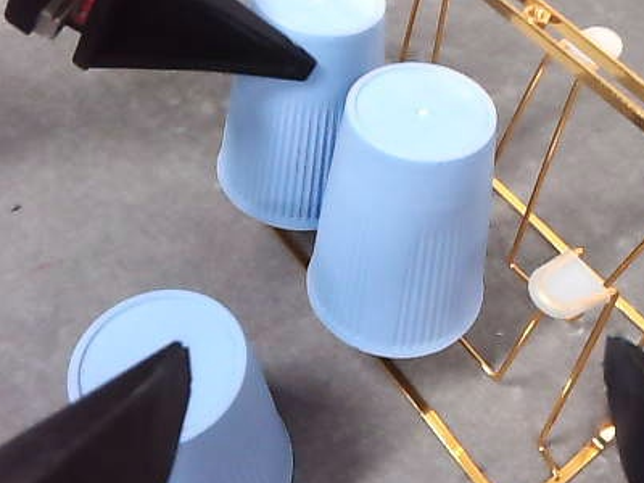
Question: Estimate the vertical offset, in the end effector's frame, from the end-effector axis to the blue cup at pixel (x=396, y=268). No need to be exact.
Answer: down: 6 centimetres

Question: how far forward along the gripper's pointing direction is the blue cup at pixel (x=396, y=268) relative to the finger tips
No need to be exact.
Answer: 15 centimetres

